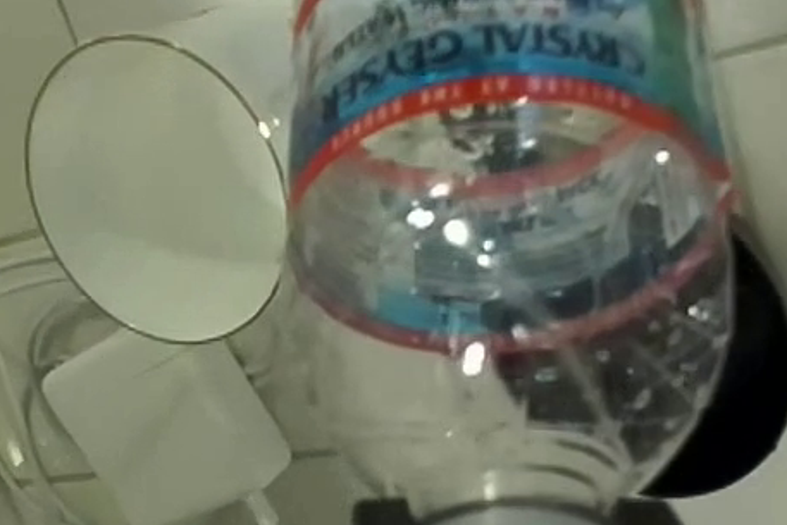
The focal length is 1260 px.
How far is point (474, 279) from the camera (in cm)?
16.9
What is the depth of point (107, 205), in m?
0.388
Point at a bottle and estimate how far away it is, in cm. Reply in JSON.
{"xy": [510, 164], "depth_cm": 16.8}
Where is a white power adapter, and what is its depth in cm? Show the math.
Pixel: (166, 417)
Edges: (113, 334), (218, 506)
Size in pixels = √((218 - 113)² + (506 - 334)²) = 202 px
Real size ≈ 7.5 cm
Distance = focal length · real size / size in pixels = 1260 · 7.5 / 202 = 46.8 cm
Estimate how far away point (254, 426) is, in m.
0.466
